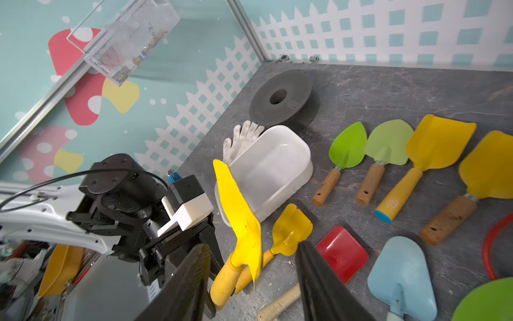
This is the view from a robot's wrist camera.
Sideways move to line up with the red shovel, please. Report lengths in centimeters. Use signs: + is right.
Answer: 15.5
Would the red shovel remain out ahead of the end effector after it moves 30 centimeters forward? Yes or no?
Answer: No.
